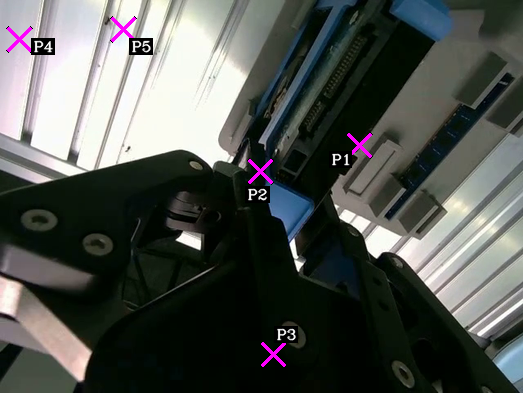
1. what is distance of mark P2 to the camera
12.3 cm.
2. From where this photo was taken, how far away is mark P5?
The depth is 23.5 cm.
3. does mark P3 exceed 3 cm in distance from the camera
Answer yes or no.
Yes.
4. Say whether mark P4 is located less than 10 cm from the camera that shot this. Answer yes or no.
No.
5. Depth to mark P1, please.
It's roughly 11.1 cm from the lens.
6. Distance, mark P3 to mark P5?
It's about 25.4 cm.
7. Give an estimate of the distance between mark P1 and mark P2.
Close to 3.7 cm.
